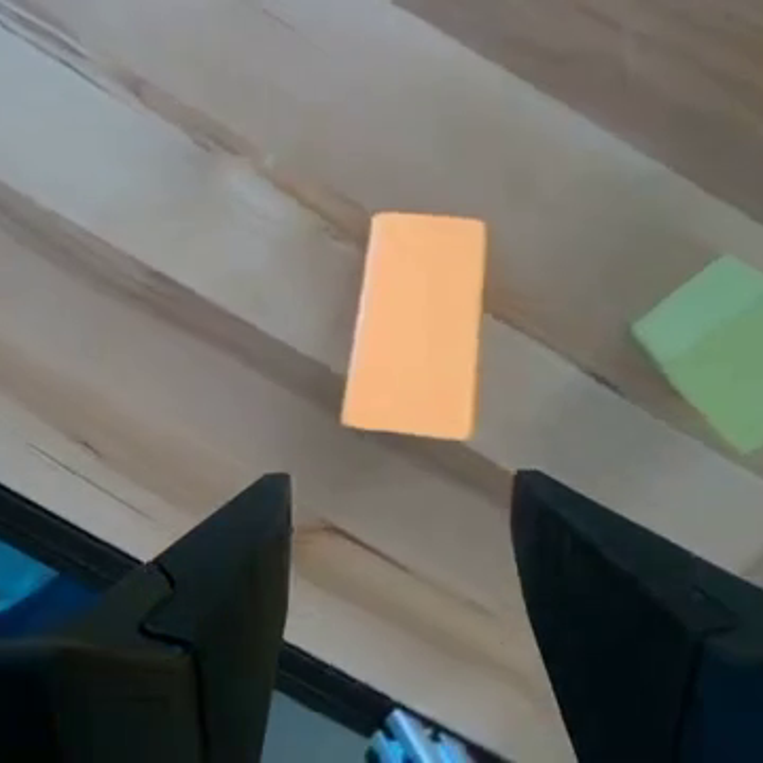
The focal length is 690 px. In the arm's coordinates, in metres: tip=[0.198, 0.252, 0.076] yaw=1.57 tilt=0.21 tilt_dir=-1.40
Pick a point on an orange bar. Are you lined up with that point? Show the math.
Orange bar: pixel (418, 325)
Going straight down, the gripper lands at: (434, 397)
Error right in the picture ≈ -0.005 m
Error up in the picture ≈ 0.013 m
Picture right, in the arm's axes = (cos(yaw), sin(yaw)) = (cos(1.57), sin(1.57)) = (0.001, 1.000)
Picture up, in the arm's axes = (-sin(yaw), cos(yaw)) = (-1.000, 0.001)
Move = error right × picture right + error up × picture up = -0.005 × (0.001, 1.000) + 0.013 × (-1.000, 0.001) = (-0.013, -0.005) m
Target = tip + move = (0.198, 0.252) + (-0.013, -0.005) = (0.185, 0.247) m
Distance to move = √((-0.013)² + (-0.005)²) = 0.014 m
Lined up (within 0.02 m)? 0.014 < 0.02, so yes
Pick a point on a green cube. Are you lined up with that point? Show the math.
Green cube: pixel (744, 348)
Going straight down, the gripper lands at: (434, 397)
Error right in the picture ≈ 0.065 m
Error up in the picture ≈ 0.010 m
Picture right, in the arm's axes = (cos(yaw), sin(yaw)) = (cos(1.57), sin(1.57)) = (0.001, 1.000)
Picture up, in the arm's axes = (-sin(yaw), cos(yaw)) = (-1.000, 0.001)
Move = error right × picture right + error up × picture up = 0.065 × (0.001, 1.000) + 0.010 × (-1.000, 0.001) = (-0.010, 0.065) m
Target = tip + move = (0.198, 0.252) + (-0.010, 0.065) = (0.188, 0.317) m
Distance to move = √((-0.010)² + 0.065²) = 0.066 m
Lined up (within 0.02 m)? 0.066 ≥ 0.02, so no
